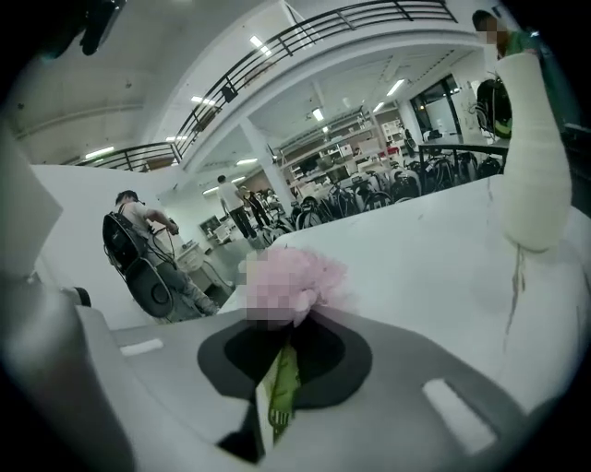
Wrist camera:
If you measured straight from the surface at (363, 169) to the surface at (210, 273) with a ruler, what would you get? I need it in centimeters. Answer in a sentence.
Measured in 3D, the distance from the surface at (363, 169) to the surface at (210, 273) is 344.5 centimeters.

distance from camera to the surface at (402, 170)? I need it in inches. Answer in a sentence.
The estimated depth of the surface at (402, 170) from the camera is 66.0 inches.

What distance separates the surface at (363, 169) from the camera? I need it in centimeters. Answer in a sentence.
The surface at (363, 169) sits 265.7 centimeters from the camera.

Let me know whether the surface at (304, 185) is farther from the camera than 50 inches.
Yes.

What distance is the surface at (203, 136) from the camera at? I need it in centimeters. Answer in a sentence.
In camera coordinates, the surface at (203, 136) has a depth of 239.7 centimeters.

